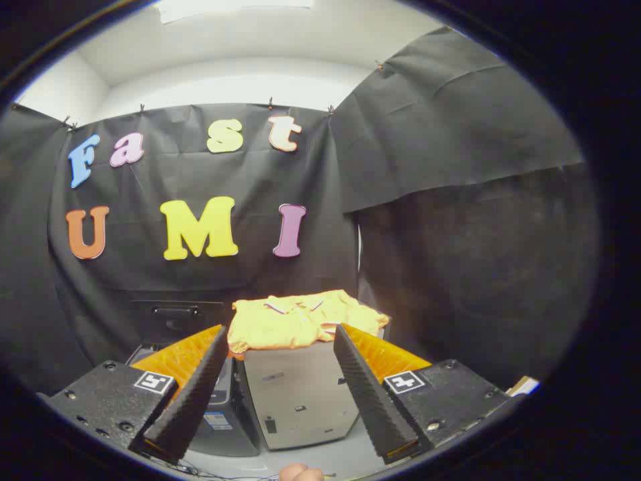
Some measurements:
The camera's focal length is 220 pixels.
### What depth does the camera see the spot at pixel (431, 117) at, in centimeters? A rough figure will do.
52 centimeters

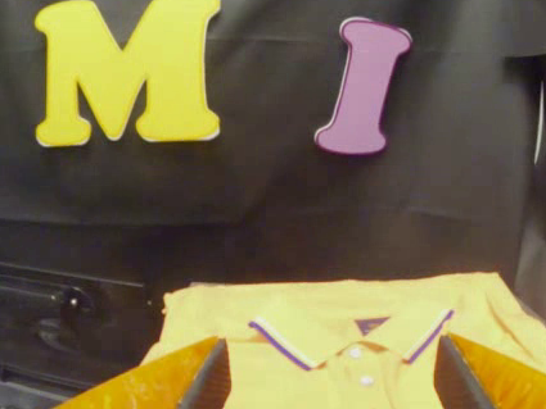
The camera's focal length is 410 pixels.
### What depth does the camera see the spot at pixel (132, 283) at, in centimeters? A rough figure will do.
45 centimeters

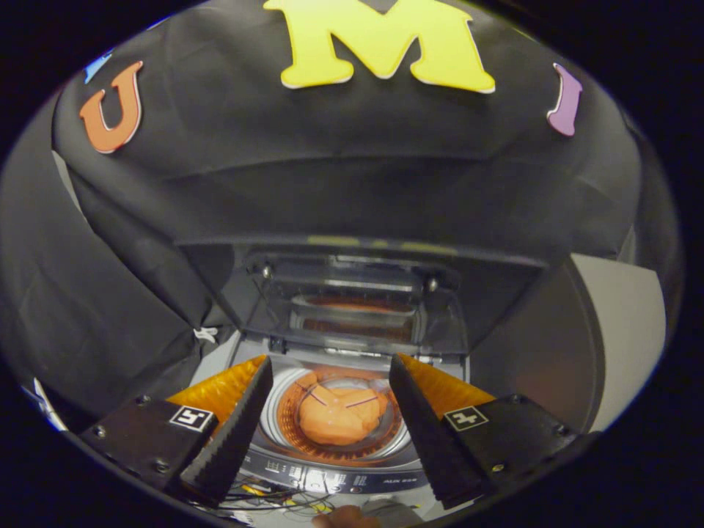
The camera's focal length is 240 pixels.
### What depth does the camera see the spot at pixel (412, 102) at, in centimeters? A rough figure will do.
31 centimeters

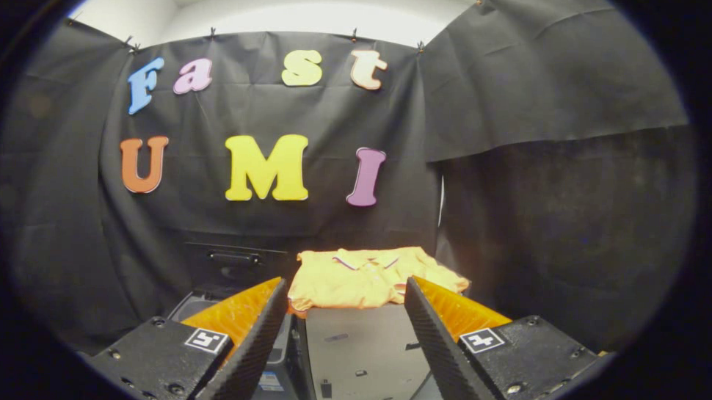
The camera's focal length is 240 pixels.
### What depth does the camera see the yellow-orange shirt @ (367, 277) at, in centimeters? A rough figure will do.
49 centimeters

